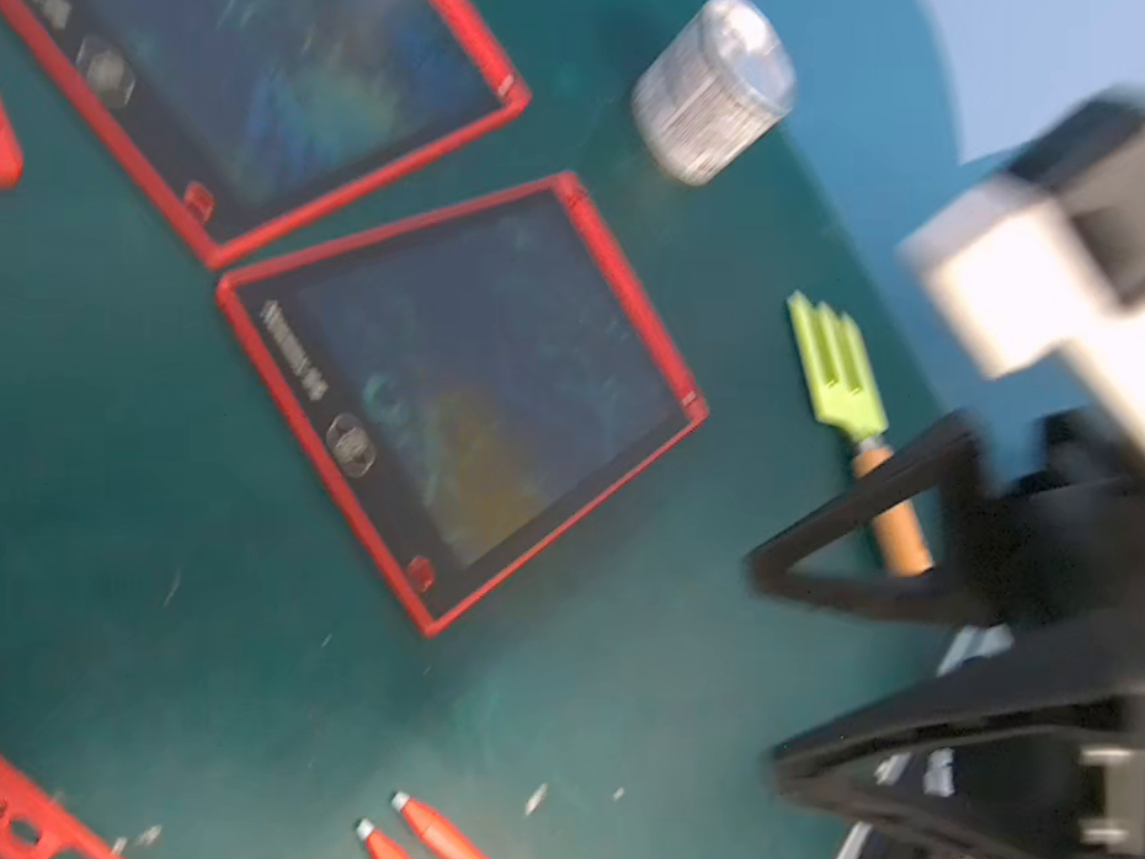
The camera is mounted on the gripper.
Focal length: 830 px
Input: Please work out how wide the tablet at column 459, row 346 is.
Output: 5.5 inches
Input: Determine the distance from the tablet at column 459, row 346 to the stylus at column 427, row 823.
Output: 7.0 inches
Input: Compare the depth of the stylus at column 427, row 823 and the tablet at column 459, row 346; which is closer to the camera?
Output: the stylus
